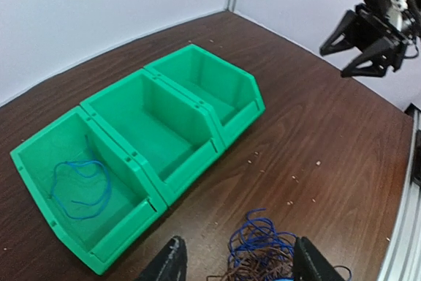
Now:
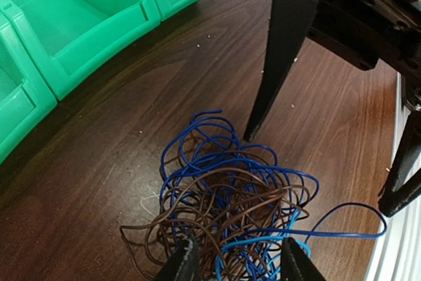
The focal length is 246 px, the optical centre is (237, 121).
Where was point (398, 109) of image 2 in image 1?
[406, 186]
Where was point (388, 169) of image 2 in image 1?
[388, 238]
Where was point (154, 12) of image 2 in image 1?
[220, 145]
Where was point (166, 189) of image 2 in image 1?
[231, 256]
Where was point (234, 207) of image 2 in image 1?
[270, 267]
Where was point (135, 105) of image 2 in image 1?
[212, 206]
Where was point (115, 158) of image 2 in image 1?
[201, 238]
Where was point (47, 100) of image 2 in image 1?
[162, 207]
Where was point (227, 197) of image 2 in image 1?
[267, 261]
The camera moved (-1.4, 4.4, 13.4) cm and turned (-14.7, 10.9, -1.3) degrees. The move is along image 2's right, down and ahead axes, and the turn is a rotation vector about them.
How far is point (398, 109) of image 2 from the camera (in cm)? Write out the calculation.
In image 1: (406, 186)
Lens distortion: too large to triangulate
Depth by eye ~ 34.9 cm
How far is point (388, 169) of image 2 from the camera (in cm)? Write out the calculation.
In image 1: (388, 238)
Lens distortion: too large to triangulate
Depth by eye ~ 26.8 cm
